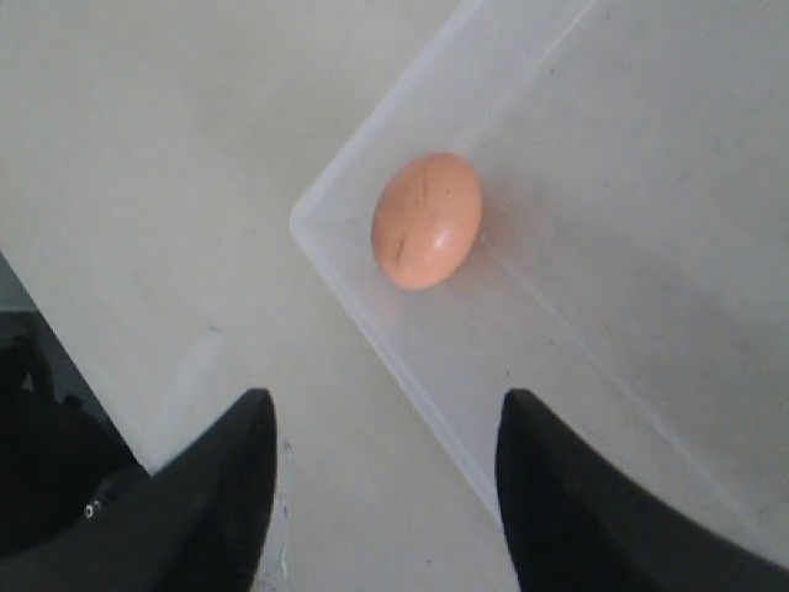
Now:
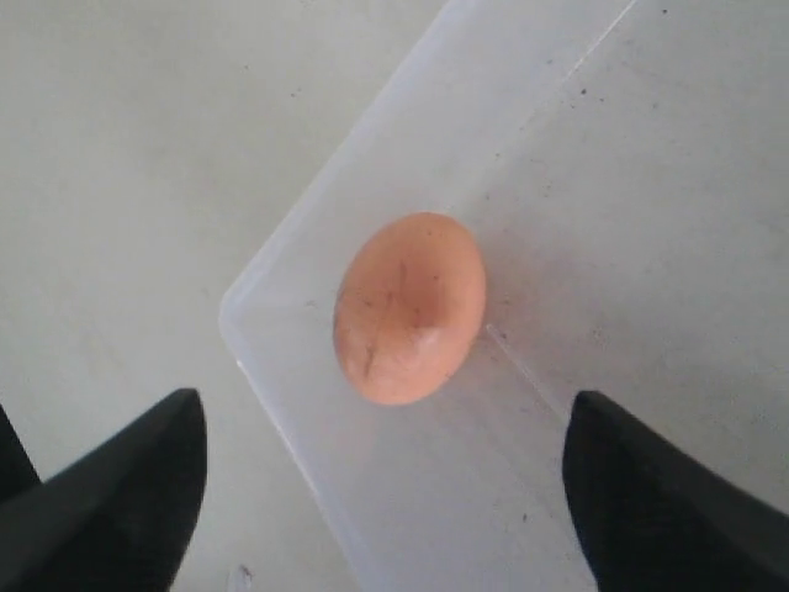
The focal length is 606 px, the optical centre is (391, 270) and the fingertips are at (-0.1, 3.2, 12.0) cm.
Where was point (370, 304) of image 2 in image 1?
[401, 210]
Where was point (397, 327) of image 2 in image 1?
[420, 226]
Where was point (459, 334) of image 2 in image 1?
[463, 234]
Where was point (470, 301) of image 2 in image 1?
[471, 210]
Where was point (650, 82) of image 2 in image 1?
[598, 64]
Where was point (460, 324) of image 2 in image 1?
[464, 226]
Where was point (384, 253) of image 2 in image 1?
[411, 177]
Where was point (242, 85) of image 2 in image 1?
[285, 69]
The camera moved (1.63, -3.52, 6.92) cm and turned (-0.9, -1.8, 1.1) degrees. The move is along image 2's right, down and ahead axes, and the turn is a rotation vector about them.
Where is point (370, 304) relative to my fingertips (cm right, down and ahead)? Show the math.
In image 1: (401, 210)
Lens distortion: small
With the camera's turn undone = (401, 210) rotated by (0.9, 1.8, -1.1) degrees = (419, 200)
Parallax in y = 200 - 304 = -104 px
Pixels from centre = 200 - 270 = -70 px
Depth = (focal length * move down - pixels from centre * move ahead) / parallax = (606 * (-3.52) - (-70) * 6.92) / (-104) = (-2133.12 - (-484.4)) / (-104) = -1648.72 / (-104) = 15.9 cm
Right of the camera = (x - centre x) * depth / focal length = (370 - 391) * 15.9 / 606 = -0.6 cm
Down from the camera = (y - centre y) * depth / focal length = (304 - 270) * 15.9 / 606 = 0.9 cm
Offset = (right, down, depth) - fingertips = (-0.6, 0.9, 15.9) - (-0.1, 3.2, 12.0) = (-0.5, -2.3, 3.9) cm
Would the fingertips close on that exact spot? no
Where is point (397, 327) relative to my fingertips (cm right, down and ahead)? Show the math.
In image 1: (420, 226)
Lens distortion: small
With the camera's turn undone = (420, 226) rotated by (0.9, 1.8, -1.1) degrees = (438, 216)
Parallax in y = 216 - 327 = -111 px
Pixels from centre = 216 - 270 = -54 px
Depth = (focal length * move down - pixels from centre * move ahead) / parallax = (606 * (-3.52) - (-54) * 6.92) / (-111) = (-2133.12 - (-373.68)) / (-111) = -1759.44 / (-111) = 15.9 cm
Right of the camera = (x - centre x) * depth / focal length = (397 - 391) * 15.9 / 606 = 0.2 cm
Down from the camera = (y - centre y) * depth / focal length = (327 - 270) * 15.9 / 606 = 1.5 cm
Offset = (right, down, depth) - fingertips = (0.2, 1.5, 15.9) - (-0.1, 3.2, 12.0) = (0.3, -1.7, 3.9) cm
Would the fingertips close on that exact spot? no
